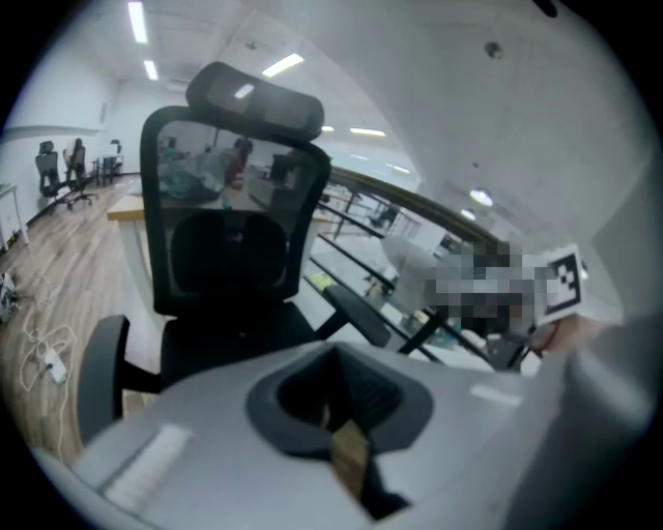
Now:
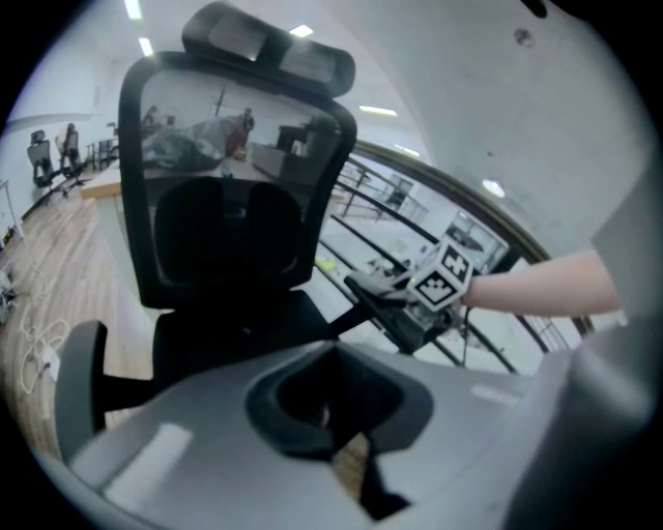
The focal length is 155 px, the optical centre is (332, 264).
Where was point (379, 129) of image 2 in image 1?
[372, 149]
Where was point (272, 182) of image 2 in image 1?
[264, 212]
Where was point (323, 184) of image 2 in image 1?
[305, 212]
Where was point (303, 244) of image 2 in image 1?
[289, 263]
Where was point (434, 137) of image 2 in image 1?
[421, 154]
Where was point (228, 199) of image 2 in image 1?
[228, 226]
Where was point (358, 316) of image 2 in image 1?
[338, 323]
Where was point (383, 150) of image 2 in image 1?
[361, 176]
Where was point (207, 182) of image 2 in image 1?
[212, 215]
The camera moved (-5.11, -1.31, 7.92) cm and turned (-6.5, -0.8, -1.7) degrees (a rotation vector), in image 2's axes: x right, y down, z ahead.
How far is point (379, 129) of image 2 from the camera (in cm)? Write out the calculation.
Same point in image 1: (372, 149)
Lens distortion: too large to triangulate
Depth ≈ 355.4 cm
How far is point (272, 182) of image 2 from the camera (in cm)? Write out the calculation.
Same point in image 1: (264, 212)
Lens distortion: too large to triangulate
Depth ≈ 29.9 cm
